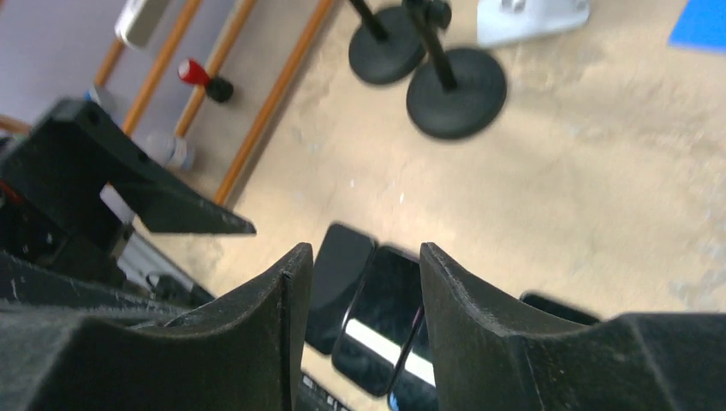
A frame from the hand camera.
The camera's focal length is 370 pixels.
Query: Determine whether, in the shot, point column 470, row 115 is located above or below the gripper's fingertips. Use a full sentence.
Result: Point column 470, row 115 appears above the gripper's fingertips in the shot.
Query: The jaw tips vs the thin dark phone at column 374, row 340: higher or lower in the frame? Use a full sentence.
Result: The jaw tips are higher in the frame.
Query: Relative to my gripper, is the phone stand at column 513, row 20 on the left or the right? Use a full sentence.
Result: The lateral correction needed for the phone stand at column 513, row 20 is to the right.
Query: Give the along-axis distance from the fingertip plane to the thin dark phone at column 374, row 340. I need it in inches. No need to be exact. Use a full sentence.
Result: Along where the gripper points, the separation between its tips and the thin dark phone at column 374, row 340 is 2 inches.
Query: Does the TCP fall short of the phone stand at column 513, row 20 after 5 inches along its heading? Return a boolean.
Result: true
